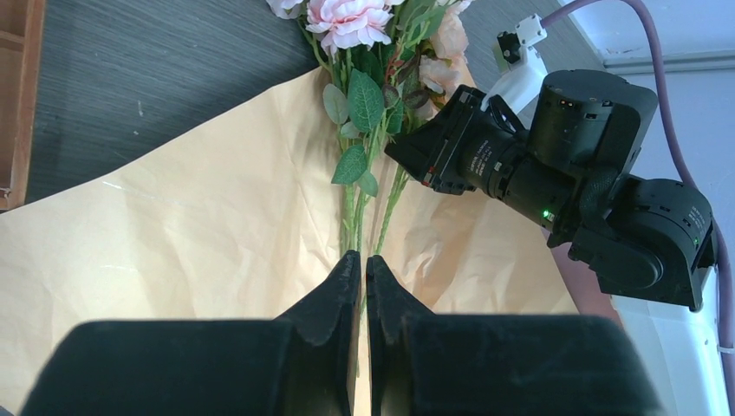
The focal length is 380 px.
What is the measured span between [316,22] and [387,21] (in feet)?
0.198

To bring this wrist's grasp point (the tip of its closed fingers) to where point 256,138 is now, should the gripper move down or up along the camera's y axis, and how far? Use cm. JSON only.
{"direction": "up", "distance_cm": 7.6}

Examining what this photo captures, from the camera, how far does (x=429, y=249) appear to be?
478 mm

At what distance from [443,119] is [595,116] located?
0.140 metres

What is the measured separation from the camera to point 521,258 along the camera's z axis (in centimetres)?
42.2

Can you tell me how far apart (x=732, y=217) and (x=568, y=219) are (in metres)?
0.647

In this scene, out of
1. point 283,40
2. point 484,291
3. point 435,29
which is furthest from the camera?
point 484,291

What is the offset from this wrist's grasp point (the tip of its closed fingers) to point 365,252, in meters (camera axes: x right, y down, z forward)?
(0.000, 0.031, 0.285)

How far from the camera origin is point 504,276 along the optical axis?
0.432 metres

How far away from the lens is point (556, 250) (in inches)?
16.14

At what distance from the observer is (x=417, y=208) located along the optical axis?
1.574ft

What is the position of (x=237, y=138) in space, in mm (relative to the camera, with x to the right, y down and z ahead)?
(-98, -54, 282)

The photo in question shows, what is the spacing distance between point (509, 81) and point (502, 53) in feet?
0.082

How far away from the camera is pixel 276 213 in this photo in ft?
1.112

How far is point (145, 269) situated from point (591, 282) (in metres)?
0.405

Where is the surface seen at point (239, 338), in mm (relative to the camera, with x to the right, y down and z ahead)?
(-11, 11, 33)

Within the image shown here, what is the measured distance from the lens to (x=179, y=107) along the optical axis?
0.283 m

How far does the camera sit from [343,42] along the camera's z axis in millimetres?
297

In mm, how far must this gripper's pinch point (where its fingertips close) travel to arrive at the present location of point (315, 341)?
106

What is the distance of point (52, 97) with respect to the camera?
0.234 m

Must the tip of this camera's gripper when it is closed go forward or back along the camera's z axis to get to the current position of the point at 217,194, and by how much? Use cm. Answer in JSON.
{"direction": "forward", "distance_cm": 13.3}

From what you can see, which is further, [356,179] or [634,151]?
[356,179]

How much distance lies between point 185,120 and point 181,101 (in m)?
0.014

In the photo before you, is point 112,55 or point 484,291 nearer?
point 112,55

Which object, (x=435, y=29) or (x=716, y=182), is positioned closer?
(x=435, y=29)

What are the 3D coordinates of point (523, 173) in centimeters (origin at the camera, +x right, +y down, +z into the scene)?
(12.4, -2.9, 29.5)

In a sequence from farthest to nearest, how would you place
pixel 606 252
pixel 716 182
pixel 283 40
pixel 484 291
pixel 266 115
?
pixel 716 182 > pixel 484 291 > pixel 283 40 > pixel 266 115 > pixel 606 252
